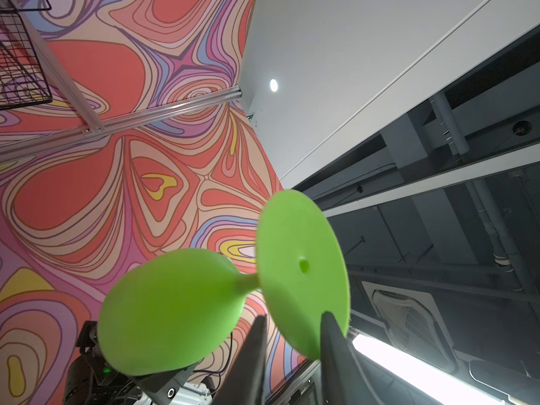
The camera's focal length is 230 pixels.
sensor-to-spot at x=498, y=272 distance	1469 mm
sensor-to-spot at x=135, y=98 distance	749 mm
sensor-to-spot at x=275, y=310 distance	86 mm
